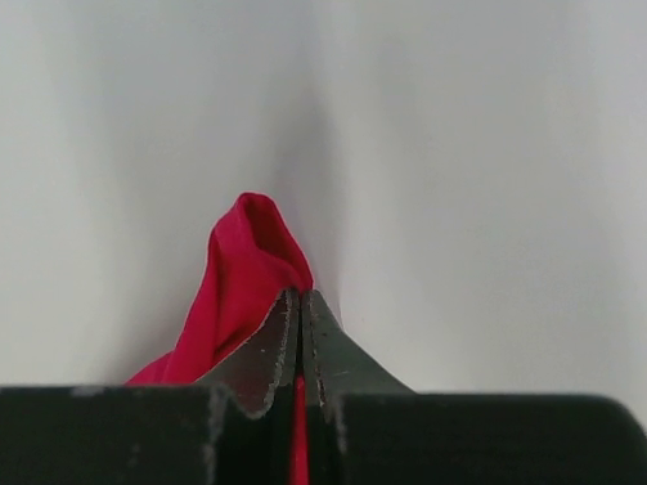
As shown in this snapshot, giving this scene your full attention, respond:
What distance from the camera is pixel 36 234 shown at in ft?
0.81

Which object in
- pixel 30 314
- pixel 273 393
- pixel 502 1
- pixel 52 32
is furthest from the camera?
pixel 30 314

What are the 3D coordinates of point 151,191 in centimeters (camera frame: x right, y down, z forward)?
(-8.2, -2.4, 23.6)

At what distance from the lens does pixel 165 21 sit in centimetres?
22.2

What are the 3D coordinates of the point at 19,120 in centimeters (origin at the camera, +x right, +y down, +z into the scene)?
(-14.8, -6.0, 23.8)

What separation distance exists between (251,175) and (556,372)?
0.535 ft

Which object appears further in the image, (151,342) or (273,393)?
(151,342)

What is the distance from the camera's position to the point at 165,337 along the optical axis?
24.7cm

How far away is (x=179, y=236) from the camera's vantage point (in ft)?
0.78

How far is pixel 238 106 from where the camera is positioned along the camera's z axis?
224mm

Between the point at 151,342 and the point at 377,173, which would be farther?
the point at 151,342

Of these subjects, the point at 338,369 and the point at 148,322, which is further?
the point at 148,322

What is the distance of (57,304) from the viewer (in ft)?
0.83

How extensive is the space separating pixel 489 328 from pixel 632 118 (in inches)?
4.10

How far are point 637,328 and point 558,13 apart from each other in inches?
5.38

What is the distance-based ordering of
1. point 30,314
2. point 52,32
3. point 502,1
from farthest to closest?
point 30,314
point 52,32
point 502,1

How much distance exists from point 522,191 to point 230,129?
0.13 m

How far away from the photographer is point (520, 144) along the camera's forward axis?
213 millimetres

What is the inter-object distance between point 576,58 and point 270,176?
0.445 ft

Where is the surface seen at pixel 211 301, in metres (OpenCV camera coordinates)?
(-0.038, 0.020, 0.168)

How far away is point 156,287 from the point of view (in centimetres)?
24.4

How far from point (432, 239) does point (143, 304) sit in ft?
0.47

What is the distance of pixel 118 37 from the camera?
0.23 meters
